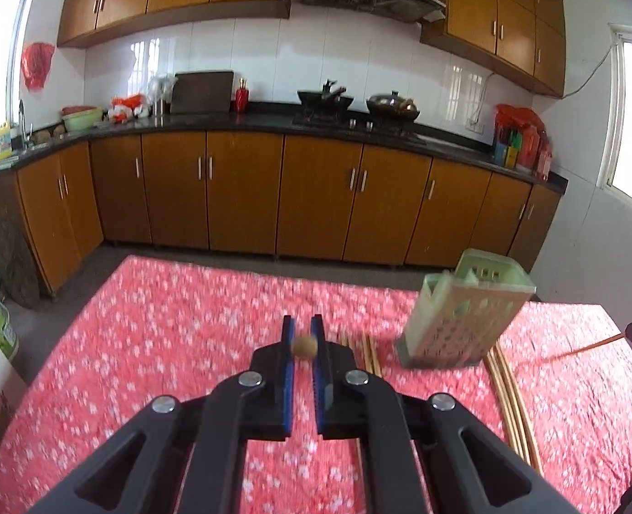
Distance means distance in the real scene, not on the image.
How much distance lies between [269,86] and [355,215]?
1.023 metres

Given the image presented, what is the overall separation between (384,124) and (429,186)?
438 mm

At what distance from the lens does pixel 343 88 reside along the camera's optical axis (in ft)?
3.947

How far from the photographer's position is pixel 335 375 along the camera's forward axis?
7.6 centimetres

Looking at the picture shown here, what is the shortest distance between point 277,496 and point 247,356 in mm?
170

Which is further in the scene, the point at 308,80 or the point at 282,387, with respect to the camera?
the point at 308,80

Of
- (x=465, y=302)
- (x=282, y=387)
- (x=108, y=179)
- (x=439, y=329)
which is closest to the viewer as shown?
(x=282, y=387)

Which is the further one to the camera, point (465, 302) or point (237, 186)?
point (237, 186)

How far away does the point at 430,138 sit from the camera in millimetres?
1760

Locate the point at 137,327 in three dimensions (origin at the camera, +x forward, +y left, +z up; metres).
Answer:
(0.309, 0.235, -0.094)

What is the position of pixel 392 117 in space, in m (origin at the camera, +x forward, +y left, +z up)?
(1.403, -0.439, 0.780)

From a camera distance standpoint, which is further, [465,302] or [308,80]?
[308,80]

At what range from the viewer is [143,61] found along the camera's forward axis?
1358mm

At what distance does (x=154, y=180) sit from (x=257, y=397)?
1.556 meters

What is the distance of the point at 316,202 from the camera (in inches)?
56.03

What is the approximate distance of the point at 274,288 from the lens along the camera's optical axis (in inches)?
16.69

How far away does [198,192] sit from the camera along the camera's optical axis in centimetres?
134.9

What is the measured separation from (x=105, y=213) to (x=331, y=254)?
4.708 ft

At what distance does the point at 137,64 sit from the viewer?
1358mm

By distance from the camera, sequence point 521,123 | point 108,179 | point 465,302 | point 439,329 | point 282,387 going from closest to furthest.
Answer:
point 282,387 < point 465,302 < point 439,329 < point 108,179 < point 521,123

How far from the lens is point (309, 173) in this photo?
133.9 cm

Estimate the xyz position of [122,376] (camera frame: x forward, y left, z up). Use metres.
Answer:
(0.243, 0.220, -0.138)

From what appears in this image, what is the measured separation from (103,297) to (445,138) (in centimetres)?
214.0
